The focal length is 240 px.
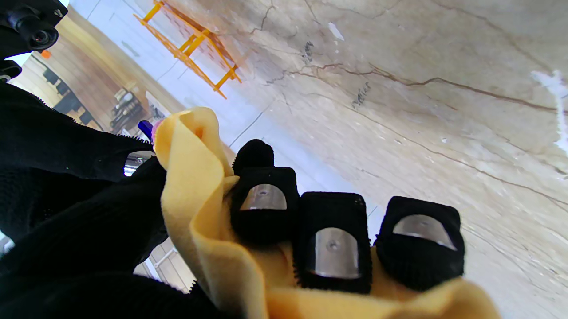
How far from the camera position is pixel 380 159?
0.850 feet

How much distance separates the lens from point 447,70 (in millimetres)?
108

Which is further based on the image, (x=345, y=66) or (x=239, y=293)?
(x=345, y=66)

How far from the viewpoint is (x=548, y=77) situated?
3.15 inches

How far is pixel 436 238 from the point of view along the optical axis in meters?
0.061

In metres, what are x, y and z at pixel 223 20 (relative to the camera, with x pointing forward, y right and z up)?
(0.274, -0.062, 0.168)

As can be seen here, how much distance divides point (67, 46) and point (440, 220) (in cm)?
118.7

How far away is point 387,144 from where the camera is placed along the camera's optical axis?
21.7 cm

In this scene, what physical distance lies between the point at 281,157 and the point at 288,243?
502 mm

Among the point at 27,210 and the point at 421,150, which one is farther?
the point at 421,150

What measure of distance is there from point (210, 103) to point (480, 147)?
63.2 cm

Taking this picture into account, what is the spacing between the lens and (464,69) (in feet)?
0.333

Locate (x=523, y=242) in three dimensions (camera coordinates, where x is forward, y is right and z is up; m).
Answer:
(0.174, 0.180, -0.054)

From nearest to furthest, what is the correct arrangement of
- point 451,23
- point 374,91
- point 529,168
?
point 451,23, point 529,168, point 374,91

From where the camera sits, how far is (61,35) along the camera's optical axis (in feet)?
2.814

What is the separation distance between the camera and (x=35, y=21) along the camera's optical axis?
130 mm

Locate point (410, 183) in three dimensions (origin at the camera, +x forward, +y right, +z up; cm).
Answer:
(25.2, 13.8, -1.6)

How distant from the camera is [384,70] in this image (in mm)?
140

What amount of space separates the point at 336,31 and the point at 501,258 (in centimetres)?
25.9

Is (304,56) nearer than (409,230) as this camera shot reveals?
No

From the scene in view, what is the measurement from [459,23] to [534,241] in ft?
0.553

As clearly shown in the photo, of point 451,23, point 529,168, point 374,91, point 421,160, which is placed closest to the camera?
point 451,23

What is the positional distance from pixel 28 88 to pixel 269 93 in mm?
967
